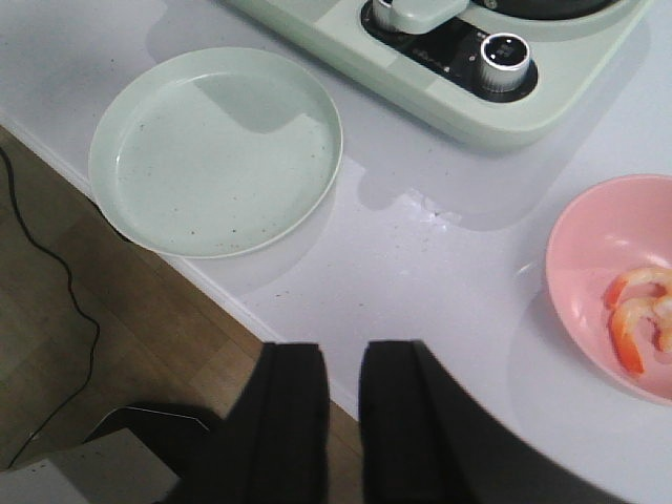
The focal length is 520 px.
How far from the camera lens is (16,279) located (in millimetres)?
1246

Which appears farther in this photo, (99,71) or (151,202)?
(99,71)

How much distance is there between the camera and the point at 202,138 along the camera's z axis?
1.322ft

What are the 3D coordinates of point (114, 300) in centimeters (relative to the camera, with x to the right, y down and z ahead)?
(-50.8, 14.2, 121.3)

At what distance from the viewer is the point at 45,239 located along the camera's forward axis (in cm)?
129.0

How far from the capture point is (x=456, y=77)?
348mm

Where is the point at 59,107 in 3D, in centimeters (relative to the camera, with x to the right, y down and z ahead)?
(-22.5, -10.9, 42.9)

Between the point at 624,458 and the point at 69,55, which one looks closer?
the point at 624,458

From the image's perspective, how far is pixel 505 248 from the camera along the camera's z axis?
0.361 metres

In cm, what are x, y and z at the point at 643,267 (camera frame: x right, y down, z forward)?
(20.1, 1.8, 33.9)

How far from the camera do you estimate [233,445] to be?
78 millimetres

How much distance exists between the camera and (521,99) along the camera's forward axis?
0.339m

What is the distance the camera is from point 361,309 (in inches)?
13.50

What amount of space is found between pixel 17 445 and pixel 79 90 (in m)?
0.953

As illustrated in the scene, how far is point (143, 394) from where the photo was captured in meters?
1.117

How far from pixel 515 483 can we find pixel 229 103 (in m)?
0.391

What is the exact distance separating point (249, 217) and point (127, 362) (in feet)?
3.013

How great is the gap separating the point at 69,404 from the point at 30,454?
0.115 meters

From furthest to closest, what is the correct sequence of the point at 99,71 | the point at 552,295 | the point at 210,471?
the point at 99,71
the point at 552,295
the point at 210,471

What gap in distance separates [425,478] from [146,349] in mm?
1185

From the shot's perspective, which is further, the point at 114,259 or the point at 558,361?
the point at 114,259

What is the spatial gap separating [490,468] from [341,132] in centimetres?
32.3

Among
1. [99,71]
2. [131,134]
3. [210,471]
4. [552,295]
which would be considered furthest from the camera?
[99,71]
